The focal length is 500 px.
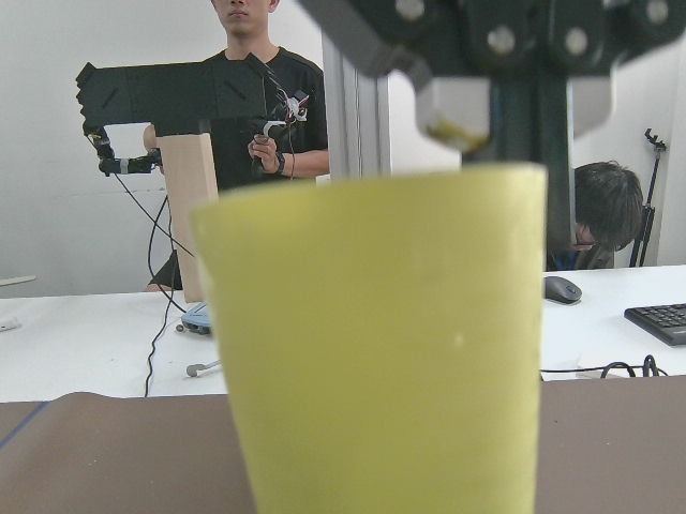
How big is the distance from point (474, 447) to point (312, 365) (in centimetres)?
3.8

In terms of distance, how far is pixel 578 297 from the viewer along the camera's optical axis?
107.3 centimetres

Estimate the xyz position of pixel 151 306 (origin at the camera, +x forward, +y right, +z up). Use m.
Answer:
(1.201, -0.462, -0.113)

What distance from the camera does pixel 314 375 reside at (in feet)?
0.319

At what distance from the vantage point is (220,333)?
112 mm

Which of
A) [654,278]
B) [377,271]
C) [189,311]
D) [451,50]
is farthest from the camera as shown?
[654,278]

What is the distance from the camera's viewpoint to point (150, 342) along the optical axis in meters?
1.011

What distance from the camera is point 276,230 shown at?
0.093 metres

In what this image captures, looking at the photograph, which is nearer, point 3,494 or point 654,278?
point 3,494

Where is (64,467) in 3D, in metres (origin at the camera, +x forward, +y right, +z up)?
(0.489, -0.275, -0.205)

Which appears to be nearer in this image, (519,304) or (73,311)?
(519,304)

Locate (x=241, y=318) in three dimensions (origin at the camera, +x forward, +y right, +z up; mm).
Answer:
(102, -21, -12)

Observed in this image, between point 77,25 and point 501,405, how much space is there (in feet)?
8.963

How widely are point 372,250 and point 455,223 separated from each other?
0.052 feet

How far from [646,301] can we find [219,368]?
89.2 centimetres

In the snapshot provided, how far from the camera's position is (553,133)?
0.124 m

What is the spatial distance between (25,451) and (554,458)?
530mm

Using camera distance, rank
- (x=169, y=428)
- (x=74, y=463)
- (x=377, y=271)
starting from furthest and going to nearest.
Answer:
(x=169, y=428)
(x=74, y=463)
(x=377, y=271)

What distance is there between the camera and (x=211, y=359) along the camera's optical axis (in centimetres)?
92.3

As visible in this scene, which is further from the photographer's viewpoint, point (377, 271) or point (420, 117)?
point (420, 117)

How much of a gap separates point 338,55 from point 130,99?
2.612ft

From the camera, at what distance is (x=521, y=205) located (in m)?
0.099

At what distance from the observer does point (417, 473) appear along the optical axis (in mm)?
100
